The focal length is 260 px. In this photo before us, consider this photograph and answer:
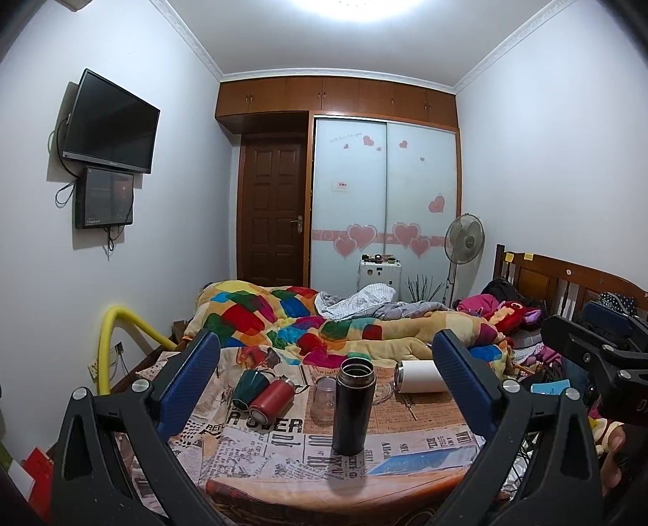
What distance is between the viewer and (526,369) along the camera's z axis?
2.663 feet

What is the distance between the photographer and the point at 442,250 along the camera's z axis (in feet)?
7.97

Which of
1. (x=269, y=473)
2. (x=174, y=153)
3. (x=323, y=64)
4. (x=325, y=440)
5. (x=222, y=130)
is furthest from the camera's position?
(x=222, y=130)

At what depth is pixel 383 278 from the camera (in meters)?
2.14

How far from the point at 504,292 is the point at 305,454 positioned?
4.916 ft

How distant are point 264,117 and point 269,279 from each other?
6.363 feet

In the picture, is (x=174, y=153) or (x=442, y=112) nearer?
(x=174, y=153)

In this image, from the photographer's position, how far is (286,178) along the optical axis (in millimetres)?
2963

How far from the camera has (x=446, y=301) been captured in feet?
7.42

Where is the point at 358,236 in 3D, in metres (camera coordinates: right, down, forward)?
(0.331, -0.261, 2.452)

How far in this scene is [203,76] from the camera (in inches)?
67.60

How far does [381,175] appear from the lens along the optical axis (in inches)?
92.32

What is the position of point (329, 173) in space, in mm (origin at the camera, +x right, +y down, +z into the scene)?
(49, -859, 2360)

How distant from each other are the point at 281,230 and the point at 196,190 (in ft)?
3.96

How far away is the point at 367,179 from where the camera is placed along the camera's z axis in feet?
7.74

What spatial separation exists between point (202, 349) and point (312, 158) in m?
2.44

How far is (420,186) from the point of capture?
2346mm

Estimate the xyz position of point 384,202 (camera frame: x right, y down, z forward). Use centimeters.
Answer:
(59.1, -59.2, 238.9)

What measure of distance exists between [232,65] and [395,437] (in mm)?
2984

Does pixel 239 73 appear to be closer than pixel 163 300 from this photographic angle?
No

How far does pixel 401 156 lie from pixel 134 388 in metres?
2.63

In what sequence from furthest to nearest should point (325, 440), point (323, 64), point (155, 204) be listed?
point (323, 64) > point (155, 204) > point (325, 440)

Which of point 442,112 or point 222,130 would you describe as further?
point 222,130
